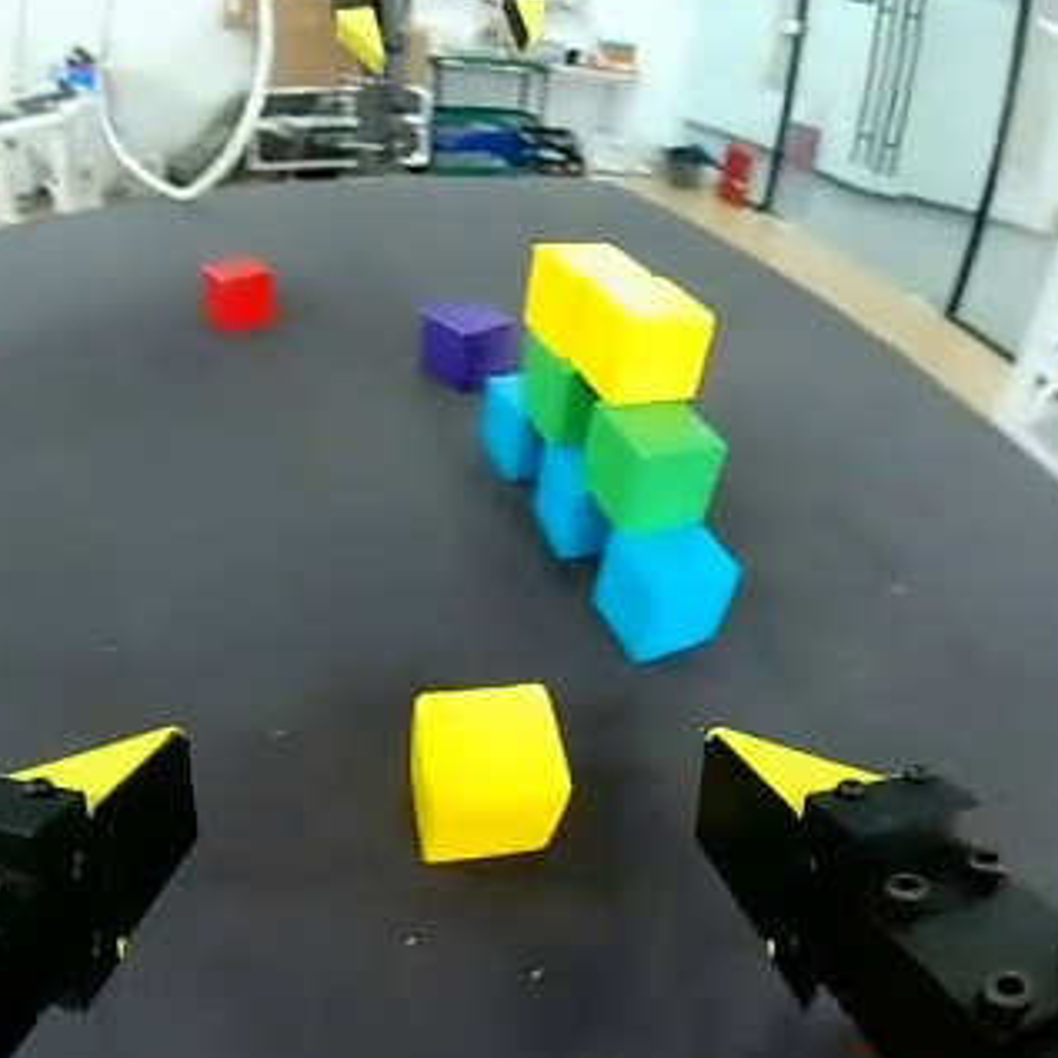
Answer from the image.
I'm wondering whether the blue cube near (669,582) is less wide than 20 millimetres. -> No
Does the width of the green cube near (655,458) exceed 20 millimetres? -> Yes
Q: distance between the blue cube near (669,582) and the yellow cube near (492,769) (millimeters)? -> 81 millimetres
